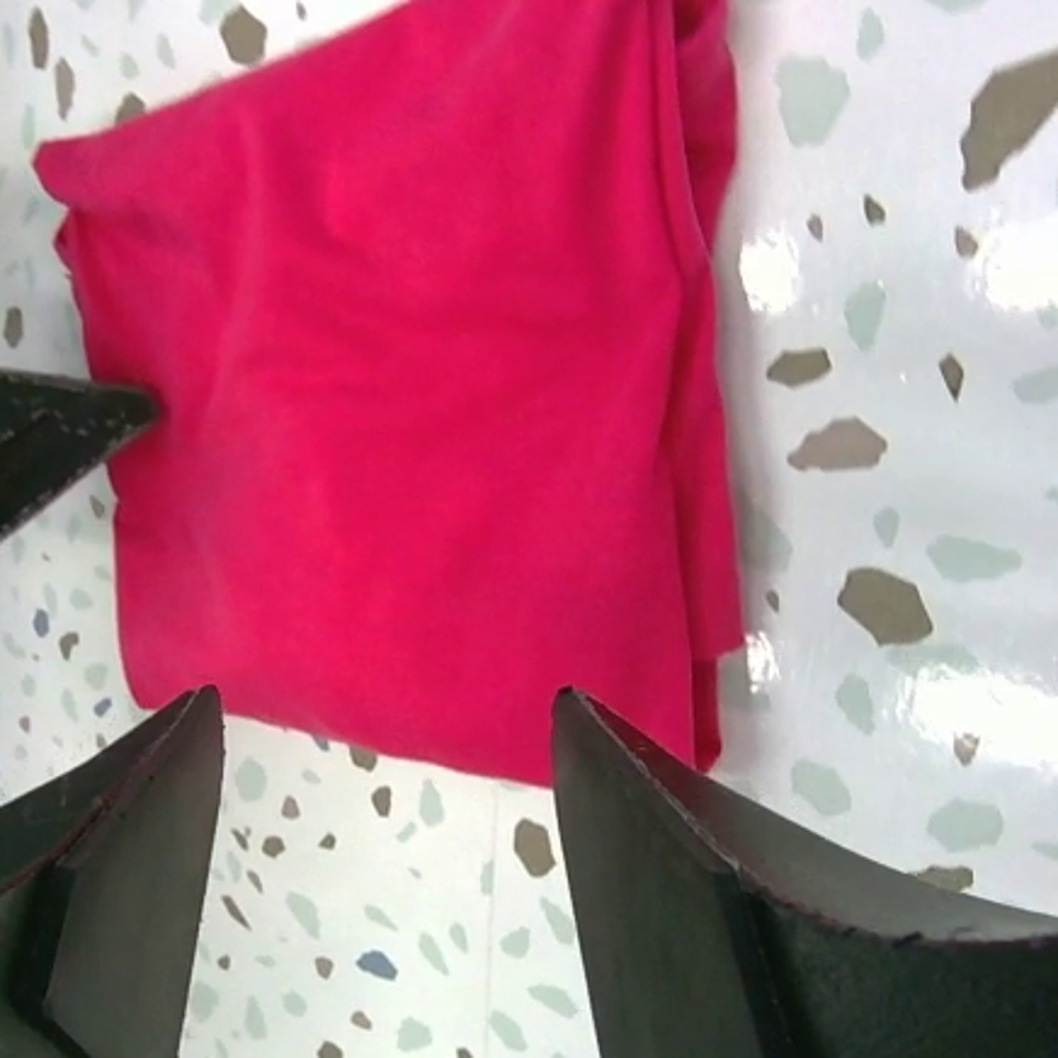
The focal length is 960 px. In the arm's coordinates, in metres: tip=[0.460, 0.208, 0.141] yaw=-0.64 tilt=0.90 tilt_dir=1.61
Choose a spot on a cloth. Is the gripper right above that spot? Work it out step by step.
Cloth: pixel (399, 265)
Spot straight below the gripper: (661, 598)
Gap right in the picture ≈ -0.077 m
Gap up in the picture ≈ 0.081 m
Picture right, in the arm's axes = (cos(yaw), sin(yaw)) = (cos(-0.64), sin(-0.64)) = (0.802, -0.597)
Picture up, in the arm's axes = (-sin(yaw), cos(yaw)) = (0.597, 0.802)
Move = gap right × picture right + gap up × picture up = -0.077 × (0.802, -0.597) + 0.081 × (0.597, 0.802) = (-0.013, 0.111) m
Goal = tip + move = (0.460, 0.208) + (-0.013, 0.111) = (0.447, 0.319) m
Distance to move = √((-0.013)² + 0.111²) = 0.112 m
Lined up (within 0.02 m)? 0.112 ≥ 0.02, so no
